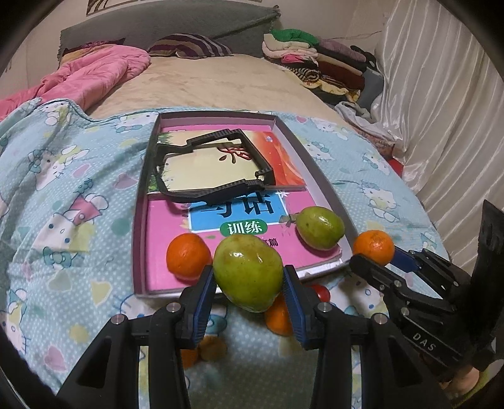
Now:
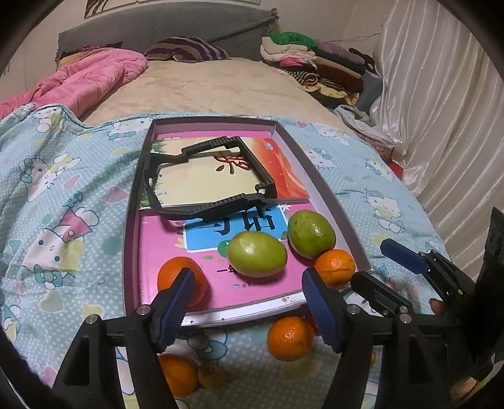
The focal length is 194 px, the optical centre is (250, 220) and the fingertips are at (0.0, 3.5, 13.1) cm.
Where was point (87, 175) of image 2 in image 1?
[95, 165]
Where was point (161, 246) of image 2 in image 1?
[167, 227]
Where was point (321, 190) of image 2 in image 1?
[317, 179]
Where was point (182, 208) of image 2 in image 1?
[188, 192]
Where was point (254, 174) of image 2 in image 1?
[254, 163]
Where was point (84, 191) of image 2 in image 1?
[94, 178]
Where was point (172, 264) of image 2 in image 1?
[178, 242]
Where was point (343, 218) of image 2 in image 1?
[339, 206]
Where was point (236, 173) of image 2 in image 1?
[238, 163]
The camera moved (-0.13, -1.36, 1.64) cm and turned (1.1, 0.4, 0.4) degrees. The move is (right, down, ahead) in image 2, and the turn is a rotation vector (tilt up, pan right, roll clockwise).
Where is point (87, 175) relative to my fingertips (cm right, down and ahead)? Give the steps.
Match in image 1: (95, 165)
Lens distortion: too large to triangulate
Depth ≈ 19.0 cm
Right of the camera ≈ -22.4 cm
Down from the camera ≈ -6.1 cm
From the fingertips = (right, down, depth) − fingertips = (-22.4, -6.1, 19.0) − (0.0, 3.5, 13.1) = (-22.4, -9.6, 5.9) cm
Is that point where the fingertips would close? no
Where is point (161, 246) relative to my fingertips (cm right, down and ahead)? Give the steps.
Match in image 1: (167, 227)
Lens distortion: too large to triangulate
Depth ≈ 17.1 cm
Right of the camera ≈ -8.5 cm
Down from the camera ≈ 2.6 cm
From the fingertips = (right, down, depth) − fingertips = (-8.5, 2.6, 17.1) − (0.0, 3.5, 13.1) = (-8.5, -0.9, 4.0) cm
Is that point where the fingertips would close? no
